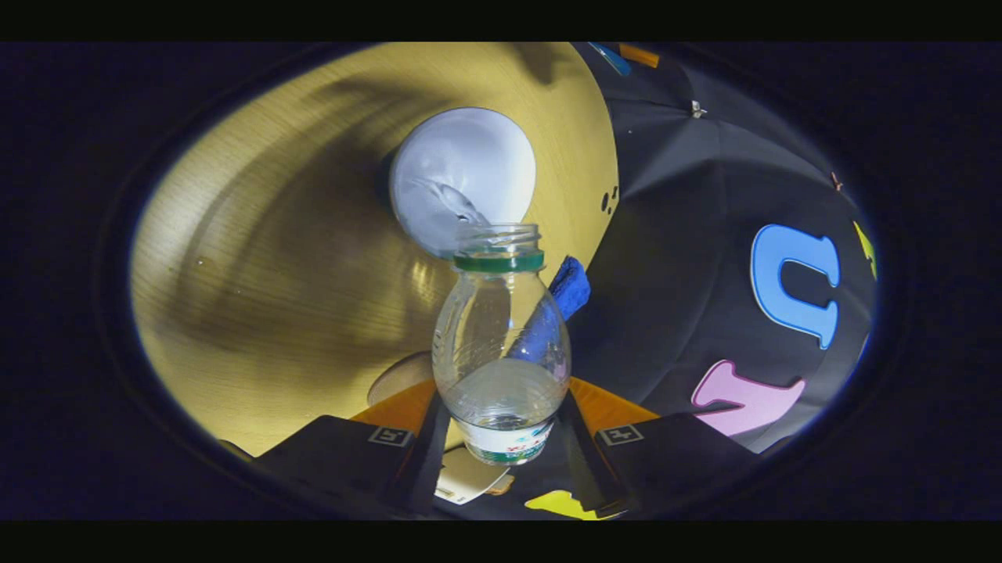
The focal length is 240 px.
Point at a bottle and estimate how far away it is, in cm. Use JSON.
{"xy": [502, 345], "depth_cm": 9.1}
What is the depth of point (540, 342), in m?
0.094
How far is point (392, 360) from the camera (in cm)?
17.0
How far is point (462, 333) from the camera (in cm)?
9.3
